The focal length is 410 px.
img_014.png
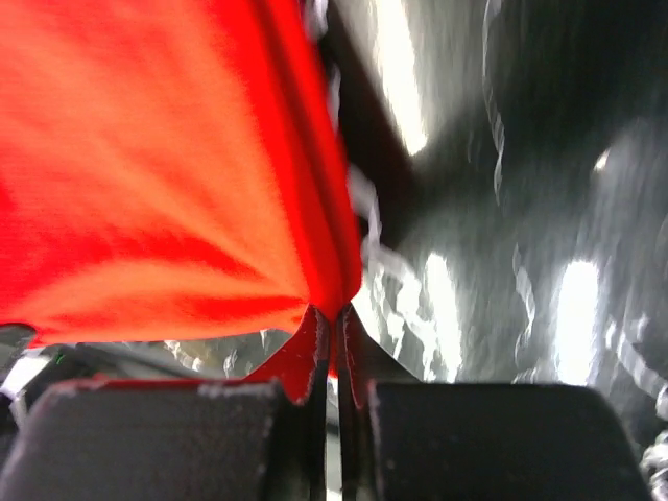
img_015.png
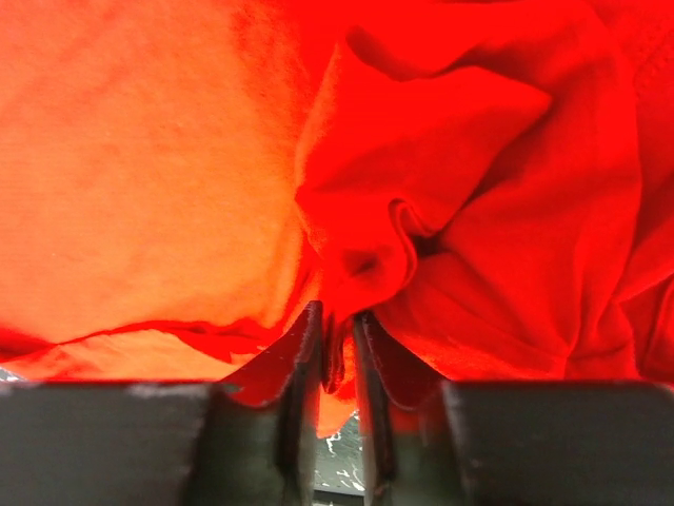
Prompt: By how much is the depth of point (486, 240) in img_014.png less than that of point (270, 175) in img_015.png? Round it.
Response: 3 centimeters

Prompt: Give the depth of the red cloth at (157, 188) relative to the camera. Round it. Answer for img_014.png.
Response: approx. 14 centimeters

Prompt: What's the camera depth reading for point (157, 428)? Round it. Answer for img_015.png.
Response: approx. 3 centimeters

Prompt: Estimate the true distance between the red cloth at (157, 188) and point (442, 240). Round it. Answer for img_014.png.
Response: approx. 10 centimeters

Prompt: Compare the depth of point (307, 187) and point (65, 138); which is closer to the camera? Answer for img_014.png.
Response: point (307, 187)

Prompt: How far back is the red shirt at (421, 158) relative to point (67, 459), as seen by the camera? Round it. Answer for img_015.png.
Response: approx. 10 centimeters

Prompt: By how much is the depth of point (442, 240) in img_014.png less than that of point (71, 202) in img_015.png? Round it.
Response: 7 centimeters

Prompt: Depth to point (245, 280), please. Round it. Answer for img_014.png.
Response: approx. 15 centimeters

